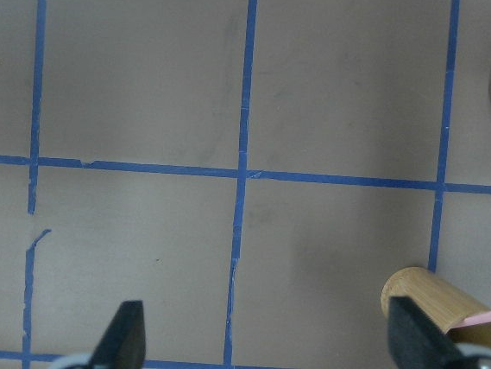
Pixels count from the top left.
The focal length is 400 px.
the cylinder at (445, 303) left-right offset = Right: 19 cm
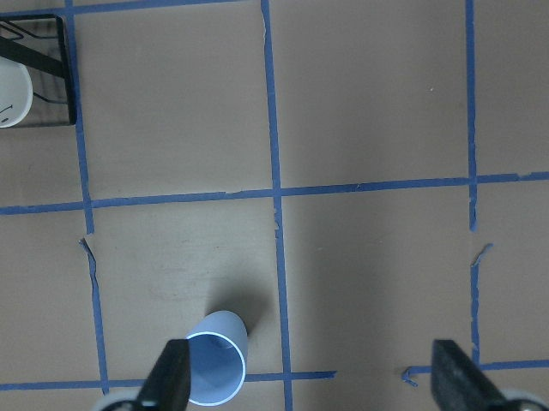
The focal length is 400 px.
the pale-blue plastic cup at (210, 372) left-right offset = Left: 9 cm
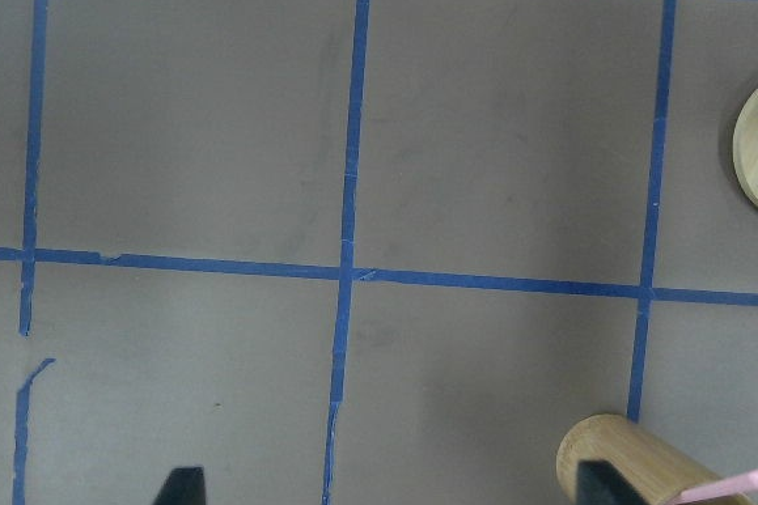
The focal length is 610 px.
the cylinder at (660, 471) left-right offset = Right: 19 cm
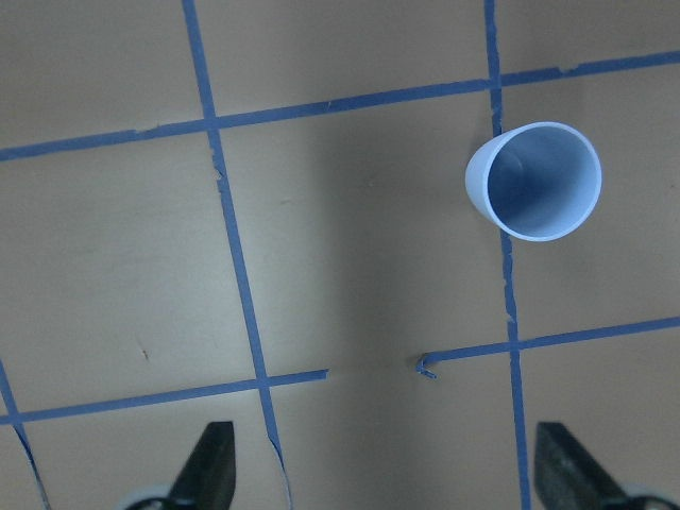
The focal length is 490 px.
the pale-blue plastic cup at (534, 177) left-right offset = Right: 15 cm
